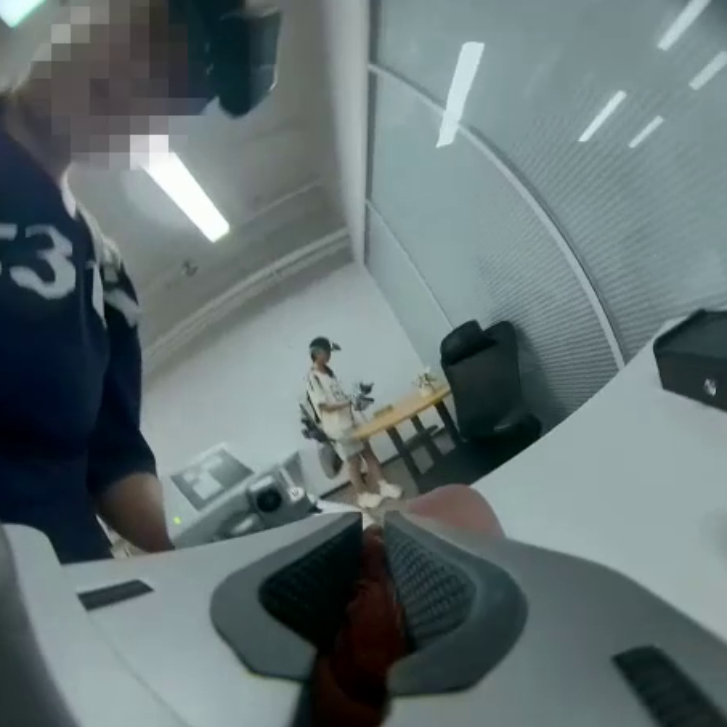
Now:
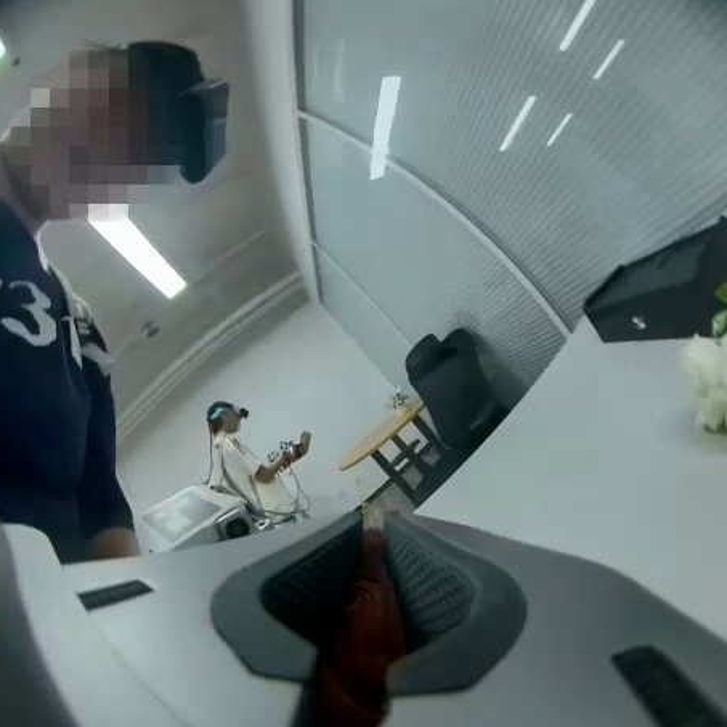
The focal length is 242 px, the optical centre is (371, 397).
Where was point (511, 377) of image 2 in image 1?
[547, 385]
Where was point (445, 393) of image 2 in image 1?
[475, 386]
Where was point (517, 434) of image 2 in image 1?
[546, 461]
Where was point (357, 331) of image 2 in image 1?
[396, 301]
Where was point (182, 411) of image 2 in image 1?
[207, 356]
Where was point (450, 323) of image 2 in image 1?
[496, 312]
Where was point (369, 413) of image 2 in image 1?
[393, 386]
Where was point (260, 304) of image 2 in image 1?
[302, 257]
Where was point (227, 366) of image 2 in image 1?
[260, 315]
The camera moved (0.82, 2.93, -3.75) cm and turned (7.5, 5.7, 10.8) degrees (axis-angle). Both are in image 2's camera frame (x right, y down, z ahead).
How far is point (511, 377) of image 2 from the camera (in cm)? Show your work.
Match in image 1: (547, 385)
Lens distortion: too large to triangulate
Estimated depth ≈ 121.8 cm
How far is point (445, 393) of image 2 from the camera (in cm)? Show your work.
Match in image 1: (475, 386)
Lens distortion: small
Corrected for the turn = (475, 386) rotated by (-7.5, -5.7, -10.8) degrees = (447, 401)
Shift in y = 401 - 393 = 8 px, too small to triangulate
Estimated depth ≈ 135.2 cm
